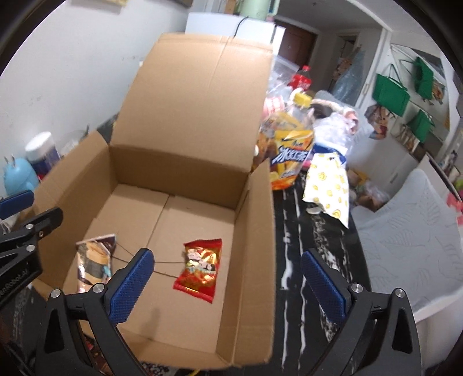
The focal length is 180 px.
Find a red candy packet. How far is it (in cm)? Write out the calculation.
Position in the image: (201, 269)
Opposite edges: (185, 263), (218, 271)
Span in pixels = √((218 − 185)² + (271 − 263)²) = 34 px
Real span ≈ 4.1 cm
Distance from the camera = focal length × real span ÷ span in pixels = 180 × 4.1 ÷ 34 = 21.7 cm
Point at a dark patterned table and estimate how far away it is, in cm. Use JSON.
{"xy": [292, 260], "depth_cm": 26.4}
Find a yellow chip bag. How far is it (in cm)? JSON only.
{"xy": [292, 153], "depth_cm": 29.2}
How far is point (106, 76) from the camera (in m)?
0.376
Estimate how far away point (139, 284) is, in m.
0.084
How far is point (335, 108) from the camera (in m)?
0.482
